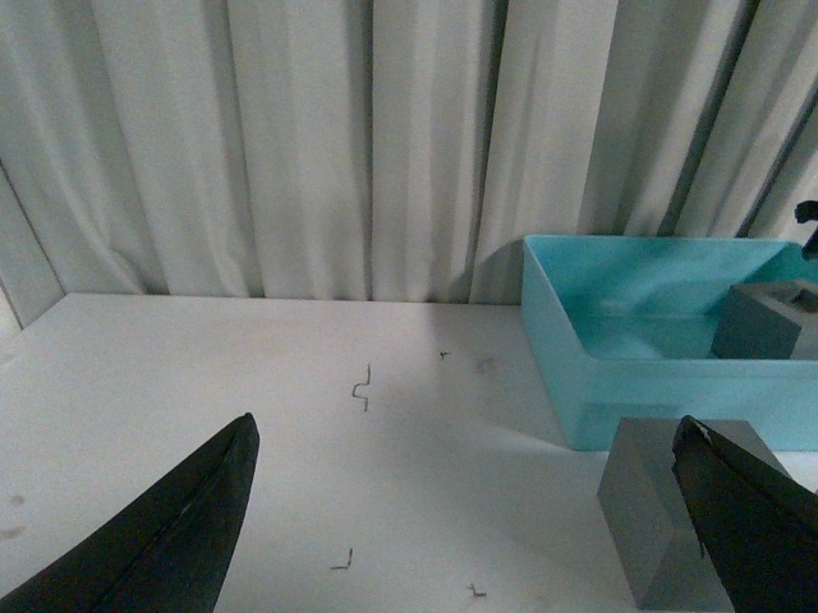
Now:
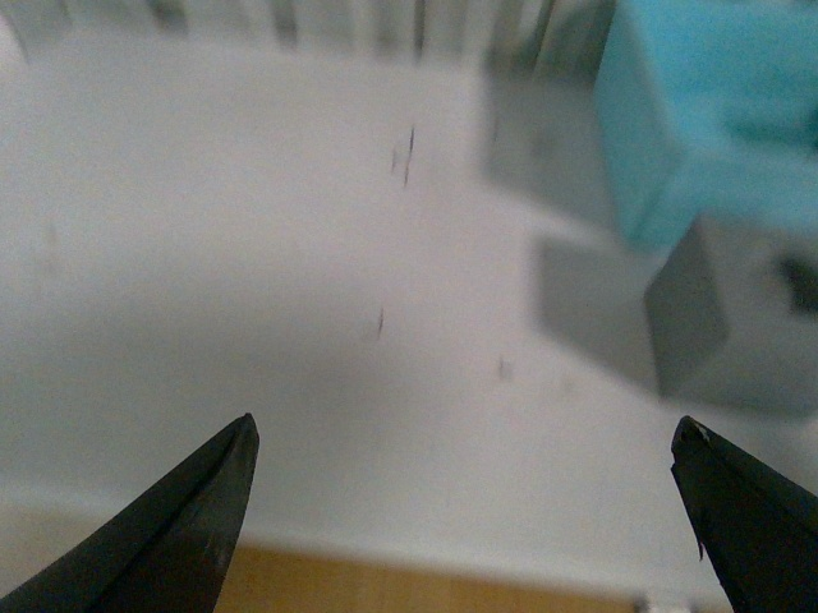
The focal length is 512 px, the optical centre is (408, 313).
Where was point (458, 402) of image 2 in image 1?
out of view
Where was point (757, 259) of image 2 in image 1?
hidden
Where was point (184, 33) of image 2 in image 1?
[166, 299]
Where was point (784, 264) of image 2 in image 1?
hidden
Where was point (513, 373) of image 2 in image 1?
[484, 594]
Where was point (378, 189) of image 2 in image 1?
[341, 419]
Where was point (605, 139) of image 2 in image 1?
[536, 357]
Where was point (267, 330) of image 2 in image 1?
[234, 574]
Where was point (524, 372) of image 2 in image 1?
[495, 591]
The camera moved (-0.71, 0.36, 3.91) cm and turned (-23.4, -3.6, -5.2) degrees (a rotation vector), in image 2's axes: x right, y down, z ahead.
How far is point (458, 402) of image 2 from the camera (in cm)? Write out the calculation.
In image 1: out of view, so can't triangulate
Depth by eye ≈ 31.3 cm
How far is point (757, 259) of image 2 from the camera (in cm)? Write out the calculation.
In image 1: hidden, so can't triangulate
Depth by eye ≈ 28.8 cm
